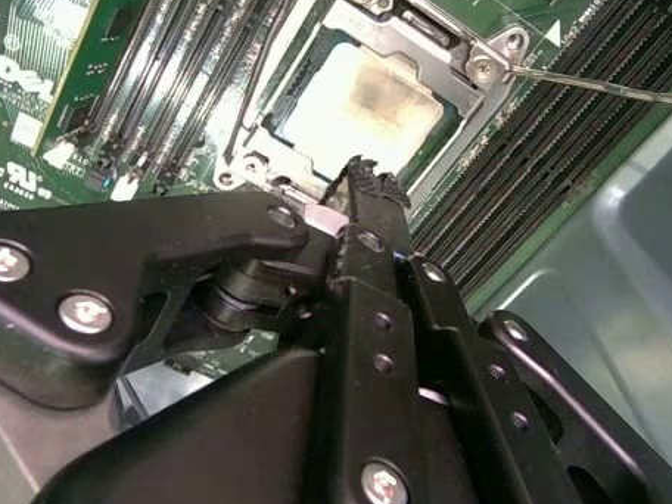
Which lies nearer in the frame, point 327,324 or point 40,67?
point 327,324

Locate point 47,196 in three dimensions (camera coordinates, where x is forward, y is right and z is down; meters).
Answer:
(0.217, -0.109, -0.021)

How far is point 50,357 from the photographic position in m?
0.063

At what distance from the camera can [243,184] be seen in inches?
8.51

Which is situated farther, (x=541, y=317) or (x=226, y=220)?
(x=541, y=317)

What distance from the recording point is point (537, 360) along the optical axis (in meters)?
0.112

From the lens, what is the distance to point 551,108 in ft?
0.655

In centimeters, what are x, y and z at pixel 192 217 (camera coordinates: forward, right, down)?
(9.7, -2.4, -0.6)

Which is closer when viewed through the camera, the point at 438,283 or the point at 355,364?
the point at 355,364

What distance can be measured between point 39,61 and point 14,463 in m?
0.167

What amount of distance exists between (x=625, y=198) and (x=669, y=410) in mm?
83

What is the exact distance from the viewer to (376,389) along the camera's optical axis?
0.255 feet

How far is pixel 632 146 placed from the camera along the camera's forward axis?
20.8cm

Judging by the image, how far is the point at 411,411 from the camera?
78 mm

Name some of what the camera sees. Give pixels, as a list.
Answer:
- thin wire lever (599,86)

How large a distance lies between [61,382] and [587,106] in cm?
19.0

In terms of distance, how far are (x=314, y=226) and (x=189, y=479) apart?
2.96 inches

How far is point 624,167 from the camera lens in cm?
21.3
